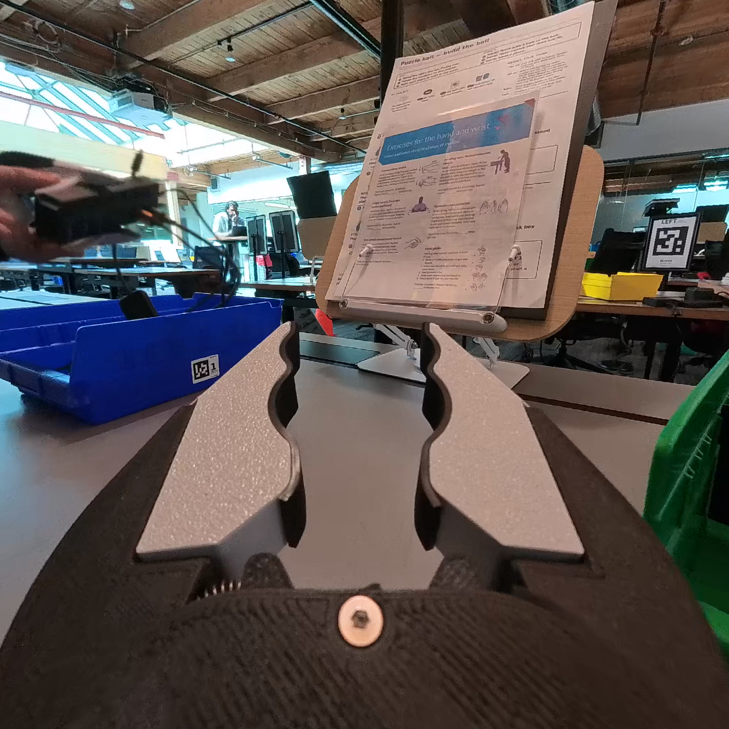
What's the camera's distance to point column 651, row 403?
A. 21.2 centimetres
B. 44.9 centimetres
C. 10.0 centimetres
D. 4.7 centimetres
B
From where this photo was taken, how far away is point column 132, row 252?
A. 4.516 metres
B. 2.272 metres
A
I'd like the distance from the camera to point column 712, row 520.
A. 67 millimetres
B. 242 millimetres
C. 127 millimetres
B
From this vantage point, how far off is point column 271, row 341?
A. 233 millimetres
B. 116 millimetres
B
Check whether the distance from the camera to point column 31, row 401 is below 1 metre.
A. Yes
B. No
A
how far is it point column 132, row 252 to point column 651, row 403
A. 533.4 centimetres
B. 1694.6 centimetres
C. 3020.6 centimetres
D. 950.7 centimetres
A
